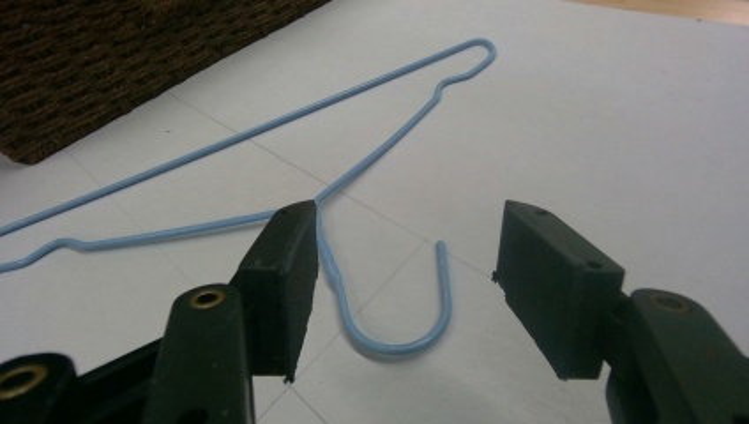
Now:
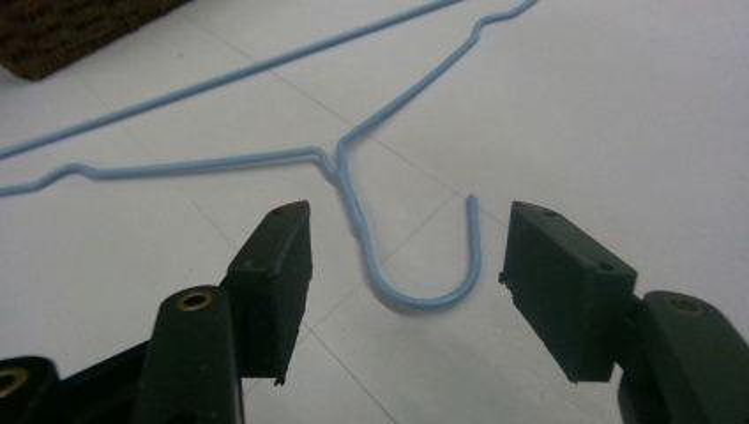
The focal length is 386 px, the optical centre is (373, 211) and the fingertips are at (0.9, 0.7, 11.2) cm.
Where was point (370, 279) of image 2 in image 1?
[346, 329]
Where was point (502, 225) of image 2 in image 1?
[470, 267]
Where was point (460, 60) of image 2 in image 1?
[424, 119]
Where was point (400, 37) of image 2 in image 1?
[369, 102]
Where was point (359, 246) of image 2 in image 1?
[335, 298]
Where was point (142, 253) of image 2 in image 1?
[125, 320]
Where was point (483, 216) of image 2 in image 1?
[452, 260]
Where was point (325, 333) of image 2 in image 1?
[303, 386]
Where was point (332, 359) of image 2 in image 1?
[311, 413]
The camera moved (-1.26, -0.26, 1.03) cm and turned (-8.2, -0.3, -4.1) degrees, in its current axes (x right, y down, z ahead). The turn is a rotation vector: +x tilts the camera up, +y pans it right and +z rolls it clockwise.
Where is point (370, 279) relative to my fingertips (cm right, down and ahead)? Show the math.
Match in image 1: (346, 329)
Lens distortion: small
With the camera's turn undone = (346, 329) rotated by (8.2, 0.3, 4.1) degrees = (343, 269)
Parallax in x = 343 - 370 = -27 px
Pixels from centre = 343 - 373 = -30 px
Depth = (focal length × move right - pixels from centre × move ahead) / parallax = (386 × (-1.26) - (-30) × 1.03) / (-27) = (-486.36 - (-30.9)) / (-27) = -455.46 / (-27) = 16.9 cm
Right of the camera = (x - centre x) × depth / focal length = (370 - 373) × 16.9 / 386 = -0.1 cm
Down from the camera = (y - centre y) × depth / focal length = (279 - 211) × 16.9 / 386 = 3.0 cm
From the fingertips = (right, down, depth) - fingertips = (-0.1, 3.0, 16.9) - (0.9, 0.7, 11.2) = (-1.0, 2.3, 5.7) cm
Would closing now pinch that exact spot? no
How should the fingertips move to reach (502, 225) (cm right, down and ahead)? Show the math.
Match in image 1: (470, 267)
Lens distortion: small
With the camera's turn undone = (470, 267) rotated by (8.2, 0.3, 4.1) degrees = (469, 218)
Parallax in x = 469 - 502 = -33 px
Pixels from centre = 469 - 373 = 96 px
Depth = (focal length × move right - pixels from centre × move ahead) / parallax = (386 × (-1.26) - 96 × 1.03) / (-33) = (-486.36 - 98.88) / (-33) = -585.24 / (-33) = 17.7 cm
Right of the camera = (x - centre x) × depth / focal length = (502 - 373) × 17.7 / 386 = 5.9 cm
Down from the camera = (y - centre y) × depth / focal length = (225 - 211) × 17.7 / 386 = 0.6 cm
From the fingertips = (right, down, depth) - fingertips = (5.9, 0.6, 17.7) - (0.9, 0.7, 11.2) = (5.0, -0.1, 6.5) cm
Would closing now pinch that exact spot? no
